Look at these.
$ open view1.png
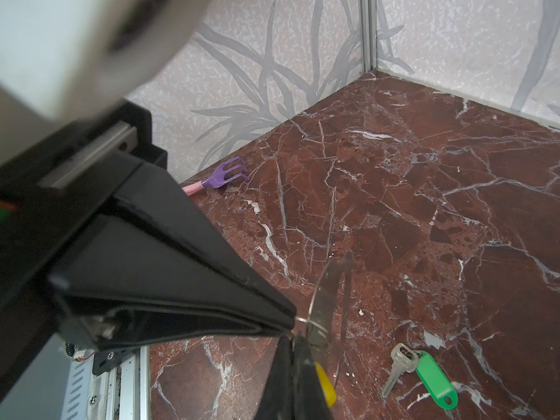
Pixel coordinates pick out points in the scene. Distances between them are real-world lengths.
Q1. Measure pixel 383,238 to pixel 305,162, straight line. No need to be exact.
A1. 236mm.

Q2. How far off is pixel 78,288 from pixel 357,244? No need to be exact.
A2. 336mm.

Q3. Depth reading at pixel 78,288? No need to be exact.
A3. 60mm.

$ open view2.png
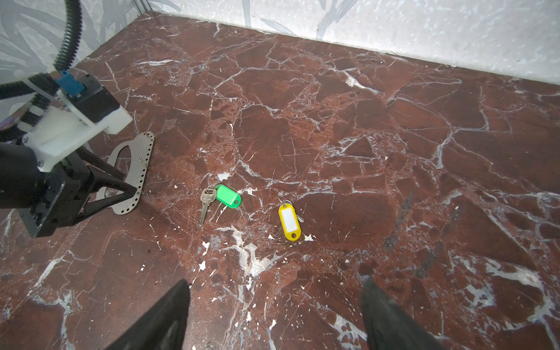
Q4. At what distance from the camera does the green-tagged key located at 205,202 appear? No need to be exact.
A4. 294mm.

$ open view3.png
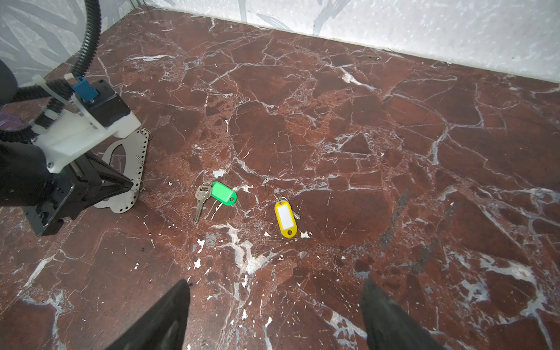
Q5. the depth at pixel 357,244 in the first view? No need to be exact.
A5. 349mm.

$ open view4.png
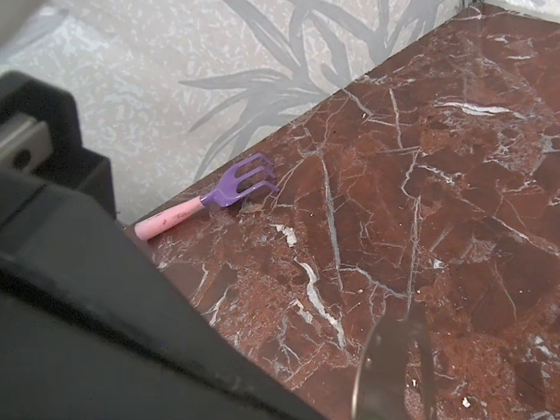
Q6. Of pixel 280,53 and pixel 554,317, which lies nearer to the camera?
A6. Pixel 554,317.

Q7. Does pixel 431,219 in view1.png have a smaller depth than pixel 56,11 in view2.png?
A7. Yes.

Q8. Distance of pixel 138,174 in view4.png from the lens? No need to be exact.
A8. 698mm.

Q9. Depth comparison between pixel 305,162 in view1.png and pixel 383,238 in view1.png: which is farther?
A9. Pixel 305,162 in view1.png.

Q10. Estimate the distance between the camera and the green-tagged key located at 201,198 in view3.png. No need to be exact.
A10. 292mm.

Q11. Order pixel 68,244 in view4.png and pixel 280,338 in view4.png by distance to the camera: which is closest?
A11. Pixel 68,244 in view4.png.

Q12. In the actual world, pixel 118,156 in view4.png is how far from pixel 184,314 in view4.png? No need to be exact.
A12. 636mm.

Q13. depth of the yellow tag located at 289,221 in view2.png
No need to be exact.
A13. 267mm.

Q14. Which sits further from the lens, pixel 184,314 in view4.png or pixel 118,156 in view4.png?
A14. Pixel 118,156 in view4.png.

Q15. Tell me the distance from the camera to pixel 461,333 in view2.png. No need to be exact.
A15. 201mm.

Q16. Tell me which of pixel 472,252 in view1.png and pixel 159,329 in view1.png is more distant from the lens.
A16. Pixel 472,252 in view1.png.

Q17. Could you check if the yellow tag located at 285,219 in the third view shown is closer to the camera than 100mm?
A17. No.

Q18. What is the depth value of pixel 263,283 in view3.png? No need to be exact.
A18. 237mm.

